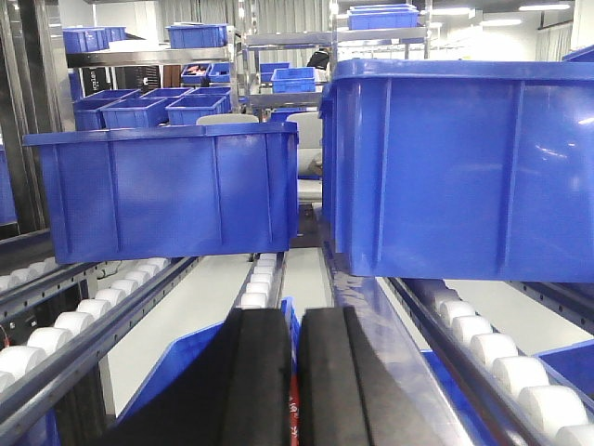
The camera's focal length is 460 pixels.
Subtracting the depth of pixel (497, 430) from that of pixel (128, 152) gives 31.6 centimetres.
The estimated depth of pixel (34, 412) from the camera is 29.5 centimetres.
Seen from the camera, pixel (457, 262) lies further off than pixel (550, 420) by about 16.0 centimetres.
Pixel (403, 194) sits 37.9 centimetres from the camera.
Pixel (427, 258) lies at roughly 39.4 centimetres from the camera.
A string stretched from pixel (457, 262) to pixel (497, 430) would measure 16.3 centimetres.
